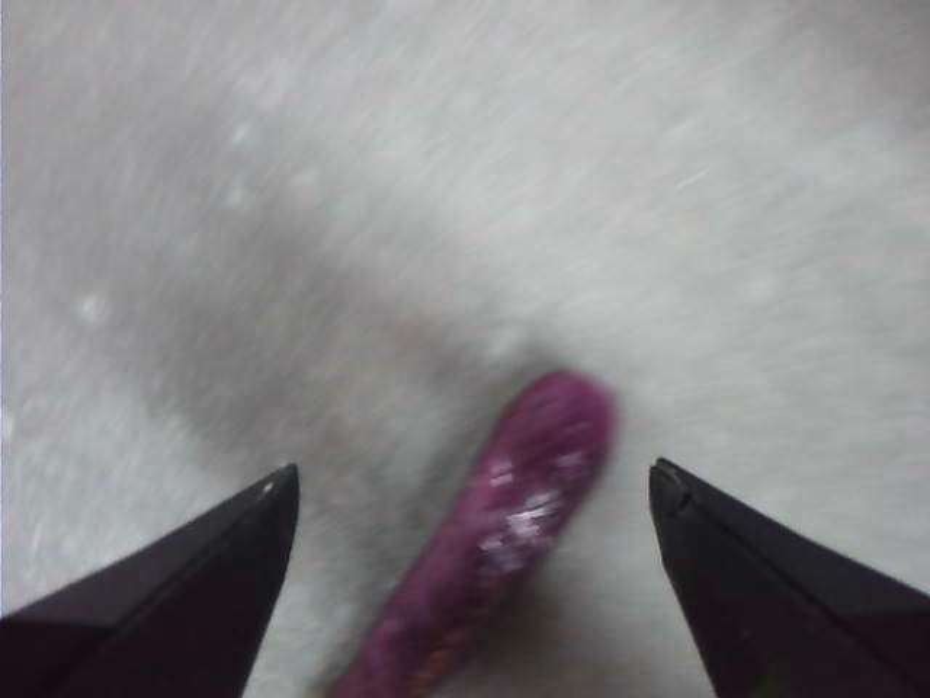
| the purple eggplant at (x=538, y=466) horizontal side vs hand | right |
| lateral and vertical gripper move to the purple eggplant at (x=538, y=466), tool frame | 0.020 m right, 0.039 m down |
